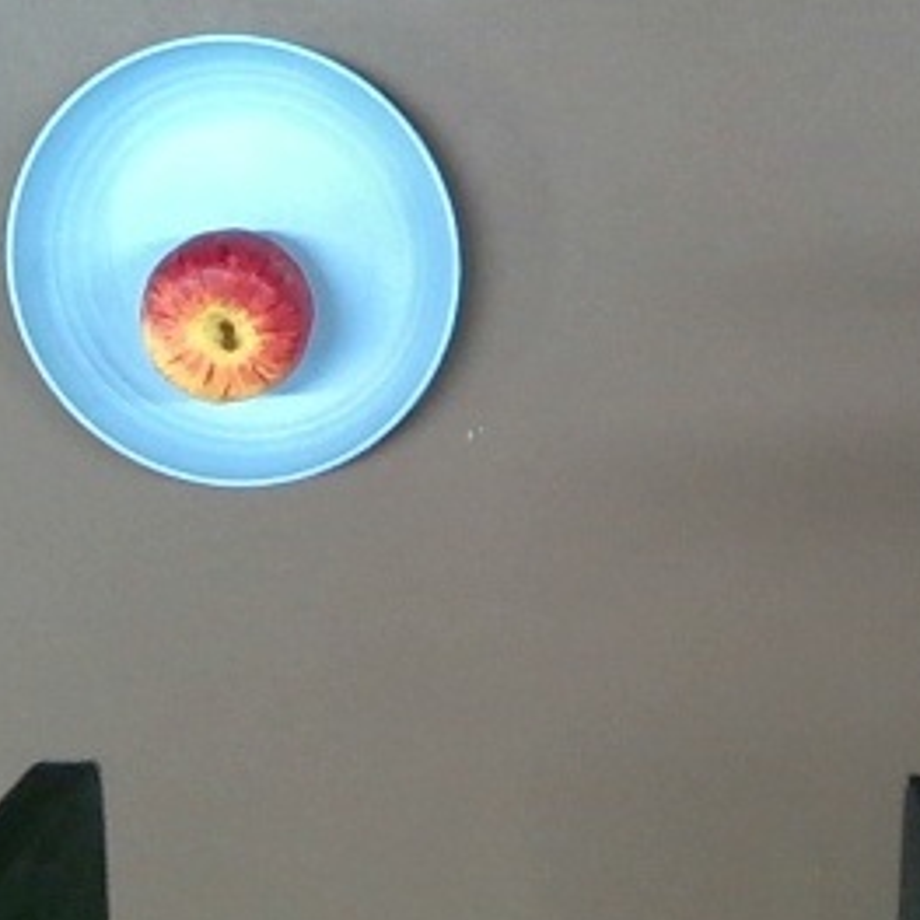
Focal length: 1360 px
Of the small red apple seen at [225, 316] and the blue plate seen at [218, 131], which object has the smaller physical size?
small red apple
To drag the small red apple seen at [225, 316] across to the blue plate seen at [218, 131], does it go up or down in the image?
up
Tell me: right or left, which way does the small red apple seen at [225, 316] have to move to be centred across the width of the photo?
right
